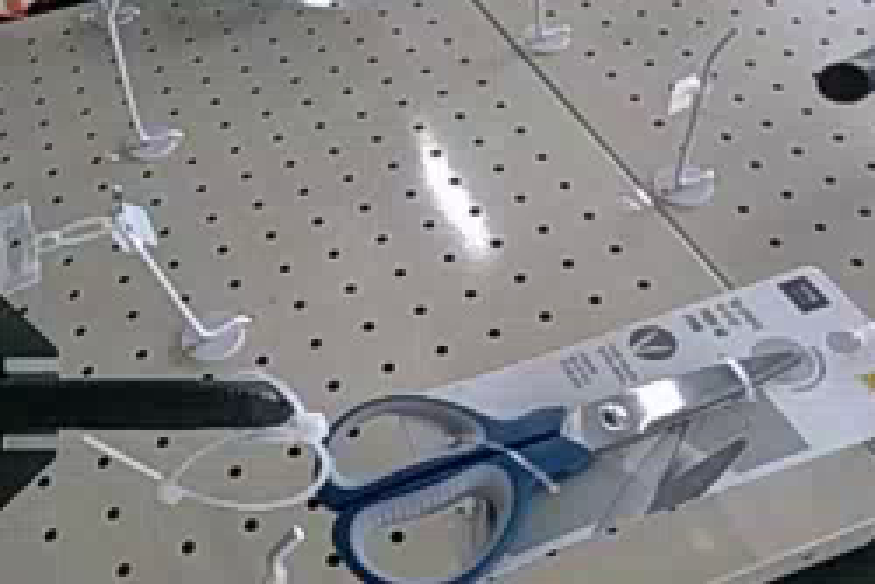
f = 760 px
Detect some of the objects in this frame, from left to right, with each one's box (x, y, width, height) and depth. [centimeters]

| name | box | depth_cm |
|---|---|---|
| white hook | [112, 189, 140, 175] | 39.7 |
| white hook | [654, 28, 84, 178] | 43.6 |

